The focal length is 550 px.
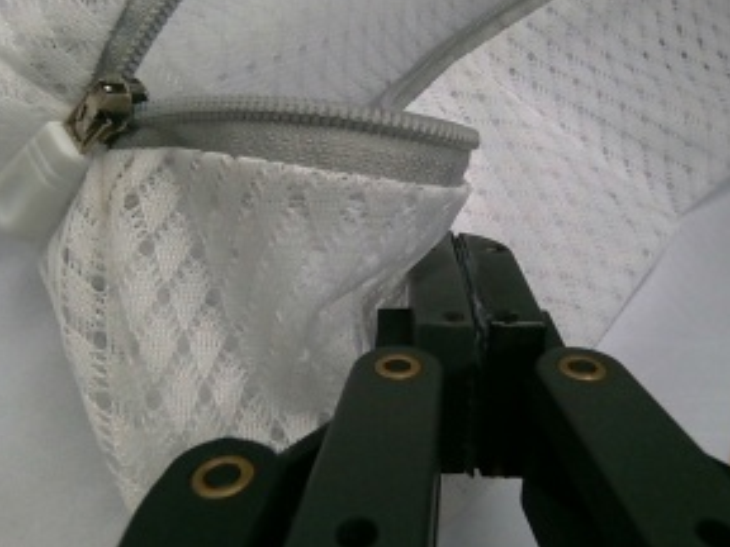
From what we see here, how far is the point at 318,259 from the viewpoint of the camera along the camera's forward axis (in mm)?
95

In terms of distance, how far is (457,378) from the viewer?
80mm

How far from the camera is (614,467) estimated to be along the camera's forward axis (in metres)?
0.054

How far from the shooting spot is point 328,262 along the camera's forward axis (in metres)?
0.095

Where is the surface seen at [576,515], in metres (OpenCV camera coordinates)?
(0.025, 0.029, 0.063)

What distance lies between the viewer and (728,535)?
45 millimetres

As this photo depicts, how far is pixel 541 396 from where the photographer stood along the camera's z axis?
6.7 cm

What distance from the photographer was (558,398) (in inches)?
2.51

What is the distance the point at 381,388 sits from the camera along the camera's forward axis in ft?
0.223

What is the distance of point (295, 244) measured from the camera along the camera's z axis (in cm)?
9.5

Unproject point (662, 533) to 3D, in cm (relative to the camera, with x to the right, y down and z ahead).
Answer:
(2.6, 2.3, 4.6)
